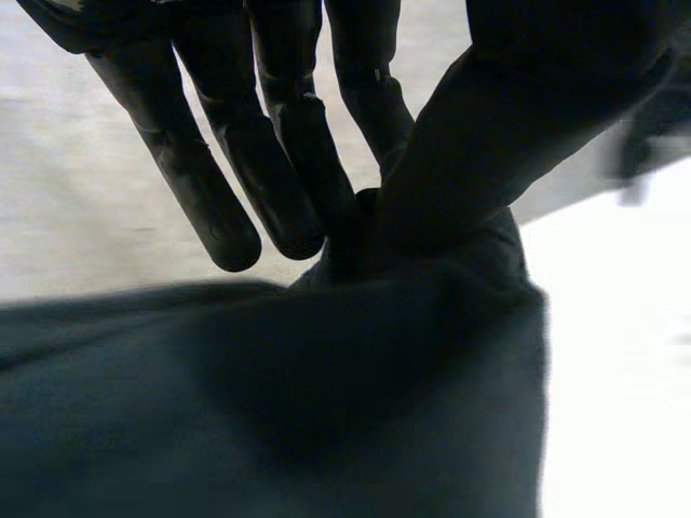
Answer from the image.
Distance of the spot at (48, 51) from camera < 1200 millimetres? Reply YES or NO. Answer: YES
